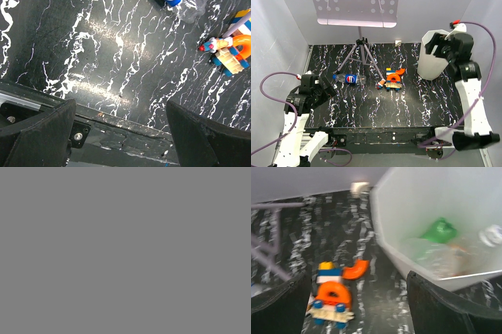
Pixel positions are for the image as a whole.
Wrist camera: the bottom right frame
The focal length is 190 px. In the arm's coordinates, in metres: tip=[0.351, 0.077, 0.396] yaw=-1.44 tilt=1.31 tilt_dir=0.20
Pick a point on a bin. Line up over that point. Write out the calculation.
Bin: pixel (418, 190)
Where the gripper would land: (394, 319)
Offset right in the picture ≈ 0.077 m
Offset up in the picture ≈ 0.214 m
Picture right, in the arm's axes = (cos(yaw), sin(yaw)) = (cos(-1.44), sin(-1.44)) = (0.130, -0.991)
Picture up, in the arm's axes = (-sin(yaw), cos(yaw)) = (0.991, 0.130)
Move = offset right × picture right + offset up × picture up = 0.077 × (0.130, -0.991) + 0.214 × (0.991, 0.130) = (0.222, -0.048) m
New position = tip + move = (0.351, 0.077) + (0.222, -0.048) = (0.573, 0.029) m
Distance to move = √(0.222² + (-0.048)²) = 0.227 m
Already lined up (within 0.02 m)? 0.227 ≥ 0.02, so no
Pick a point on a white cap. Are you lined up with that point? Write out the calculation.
White cap: pixel (490, 236)
Where the gripper would land: (394, 319)
Offset right in the picture ≈ 0.178 m
Offset up in the picture ≈ 0.106 m
Picture right, in the arm's axes = (cos(yaw), sin(yaw)) = (cos(-1.44), sin(-1.44)) = (0.130, -0.991)
Picture up, in the arm's axes = (-sin(yaw), cos(yaw)) = (0.991, 0.130)
Move = offset right × picture right + offset up × picture up = 0.178 × (0.130, -0.991) + 0.106 × (0.991, 0.130) = (0.128, -0.163) m
New position = tip + move = (0.351, 0.077) + (0.128, -0.163) = (0.479, -0.086) m
Distance to move = √(0.128² + (-0.163)²) = 0.207 m
Lined up (within 0.02 m)? 0.207 ≥ 0.02, so no
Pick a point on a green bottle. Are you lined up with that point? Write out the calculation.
Green bottle: pixel (440, 231)
Where the gripper would land: (394, 319)
Offset right in the picture ≈ 0.122 m
Offset up in the picture ≈ 0.177 m
Picture right, in the arm's axes = (cos(yaw), sin(yaw)) = (cos(-1.44), sin(-1.44)) = (0.130, -0.991)
Picture up, in the arm's axes = (-sin(yaw), cos(yaw)) = (0.991, 0.130)
Move = offset right × picture right + offset up × picture up = 0.122 × (0.130, -0.991) + 0.177 × (0.991, 0.130) = (0.191, -0.098) m
New position = tip + move = (0.351, 0.077) + (0.191, -0.098) = (0.542, -0.021) m
Distance to move = √(0.191² + (-0.098)²) = 0.215 m
Lined up (within 0.02 m)? 0.215 ≥ 0.02, so no
